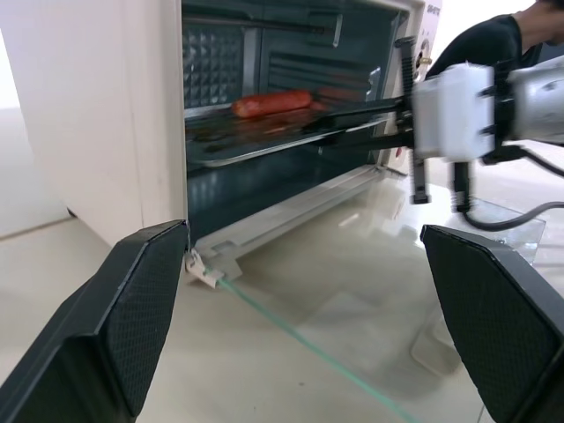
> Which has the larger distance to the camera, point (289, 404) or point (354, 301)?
point (354, 301)
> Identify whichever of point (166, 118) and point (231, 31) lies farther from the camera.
point (231, 31)
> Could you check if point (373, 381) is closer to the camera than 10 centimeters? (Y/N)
N
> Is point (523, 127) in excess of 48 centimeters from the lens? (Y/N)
N
